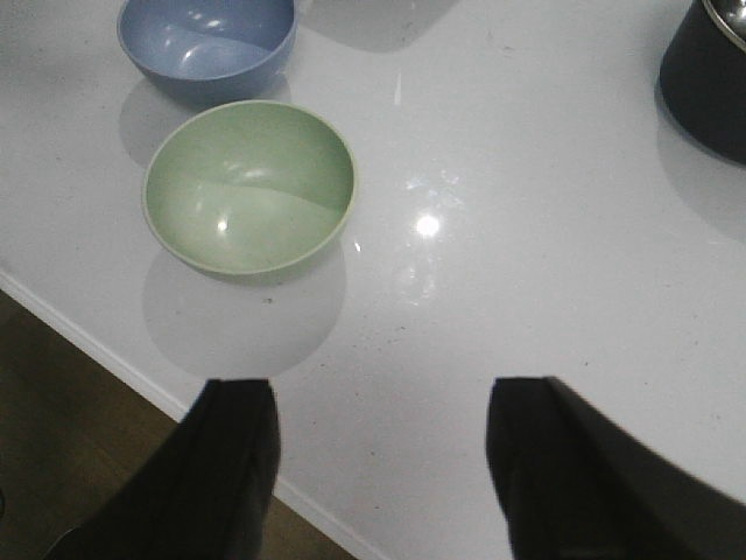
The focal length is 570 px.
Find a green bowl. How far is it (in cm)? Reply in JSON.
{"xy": [250, 189], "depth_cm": 41.9}
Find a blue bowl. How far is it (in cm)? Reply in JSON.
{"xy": [208, 51], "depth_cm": 50.3}
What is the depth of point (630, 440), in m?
0.09
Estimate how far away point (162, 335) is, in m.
0.37
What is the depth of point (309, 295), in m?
0.39
